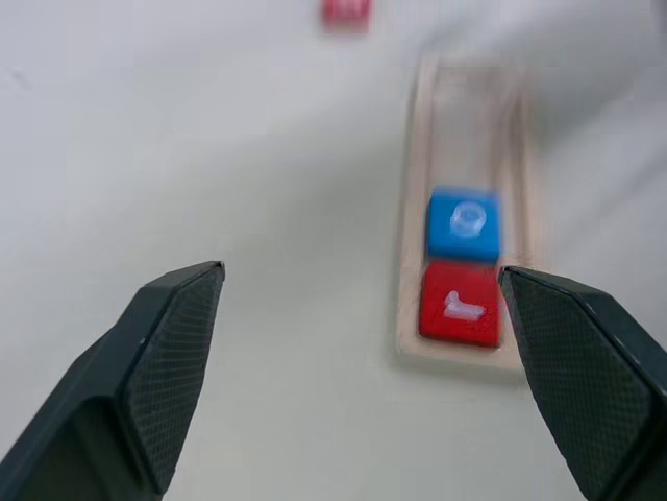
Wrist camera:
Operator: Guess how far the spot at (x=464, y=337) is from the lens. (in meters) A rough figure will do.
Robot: around 0.16 meters
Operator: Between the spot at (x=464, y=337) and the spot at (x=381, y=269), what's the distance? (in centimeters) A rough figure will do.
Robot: around 5 centimeters
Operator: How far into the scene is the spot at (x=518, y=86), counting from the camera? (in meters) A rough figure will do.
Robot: around 0.23 meters
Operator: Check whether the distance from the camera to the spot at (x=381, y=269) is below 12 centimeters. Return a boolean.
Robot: false
